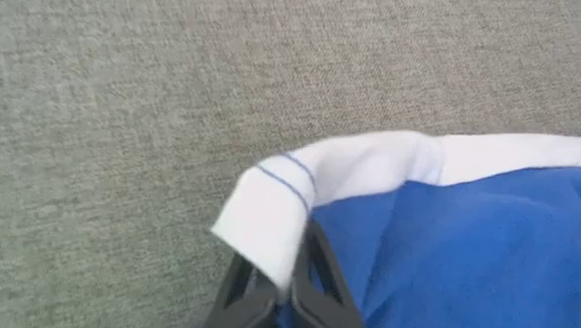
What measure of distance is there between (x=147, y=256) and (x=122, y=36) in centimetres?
6.2

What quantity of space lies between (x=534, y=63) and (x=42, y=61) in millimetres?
179

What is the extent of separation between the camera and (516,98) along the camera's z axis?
7.09 inches

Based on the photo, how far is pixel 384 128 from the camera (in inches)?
5.99

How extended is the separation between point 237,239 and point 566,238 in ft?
0.357

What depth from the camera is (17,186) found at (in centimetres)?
11.0

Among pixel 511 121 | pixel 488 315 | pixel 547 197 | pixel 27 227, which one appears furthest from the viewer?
pixel 511 121

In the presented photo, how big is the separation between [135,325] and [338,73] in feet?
0.311

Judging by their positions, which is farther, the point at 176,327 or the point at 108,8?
the point at 108,8

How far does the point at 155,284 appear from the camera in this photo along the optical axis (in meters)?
0.114

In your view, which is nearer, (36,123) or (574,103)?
(36,123)

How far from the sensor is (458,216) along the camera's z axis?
13.2 centimetres

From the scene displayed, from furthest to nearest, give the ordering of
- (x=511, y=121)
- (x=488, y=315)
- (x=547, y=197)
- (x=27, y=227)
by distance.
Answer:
(x=511, y=121), (x=547, y=197), (x=488, y=315), (x=27, y=227)

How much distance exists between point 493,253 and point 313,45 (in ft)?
0.276

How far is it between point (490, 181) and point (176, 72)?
0.334 feet

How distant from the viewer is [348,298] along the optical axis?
0.081m

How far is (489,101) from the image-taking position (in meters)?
0.174

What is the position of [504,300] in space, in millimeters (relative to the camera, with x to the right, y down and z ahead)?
(60, 38, 131)

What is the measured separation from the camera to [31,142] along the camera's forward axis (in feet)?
0.376

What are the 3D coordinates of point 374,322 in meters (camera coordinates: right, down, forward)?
(0.021, 0.040, 0.118)

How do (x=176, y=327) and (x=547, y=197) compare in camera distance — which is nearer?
(x=176, y=327)

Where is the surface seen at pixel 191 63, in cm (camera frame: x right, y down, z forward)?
(-2.9, -2.9, 13.7)

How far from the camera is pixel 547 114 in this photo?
0.602ft
